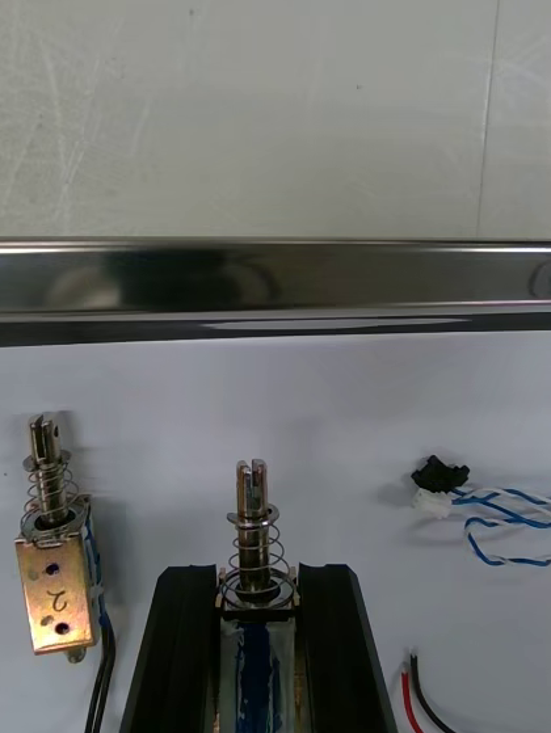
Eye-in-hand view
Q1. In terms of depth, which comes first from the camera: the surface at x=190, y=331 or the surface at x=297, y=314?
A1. the surface at x=297, y=314

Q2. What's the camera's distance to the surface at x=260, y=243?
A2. 85 millimeters

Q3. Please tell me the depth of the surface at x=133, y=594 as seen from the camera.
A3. 132 millimeters

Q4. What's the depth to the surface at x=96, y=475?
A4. 119 millimeters

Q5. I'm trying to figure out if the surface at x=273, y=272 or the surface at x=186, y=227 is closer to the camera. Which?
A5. the surface at x=273, y=272

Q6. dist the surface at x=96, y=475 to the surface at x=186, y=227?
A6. 60 millimeters

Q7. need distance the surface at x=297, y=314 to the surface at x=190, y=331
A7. 32 millimeters

